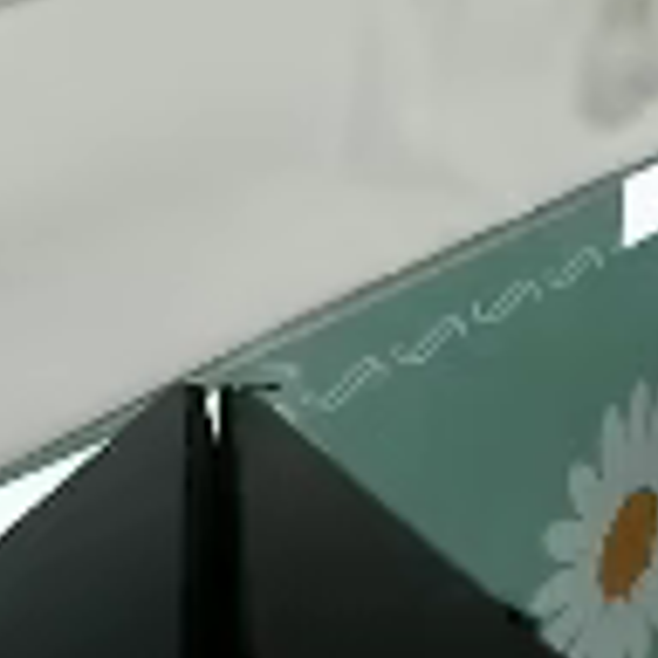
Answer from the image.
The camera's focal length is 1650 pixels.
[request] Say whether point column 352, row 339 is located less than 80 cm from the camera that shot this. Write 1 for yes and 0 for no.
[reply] 1
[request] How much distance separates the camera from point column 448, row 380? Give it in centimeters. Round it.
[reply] 44 cm
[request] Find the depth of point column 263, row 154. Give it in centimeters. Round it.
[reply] 36 cm
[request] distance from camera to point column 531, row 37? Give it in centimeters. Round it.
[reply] 43 cm
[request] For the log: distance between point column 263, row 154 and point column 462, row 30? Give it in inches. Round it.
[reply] 3 in
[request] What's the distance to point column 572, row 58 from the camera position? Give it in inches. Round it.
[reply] 18 in
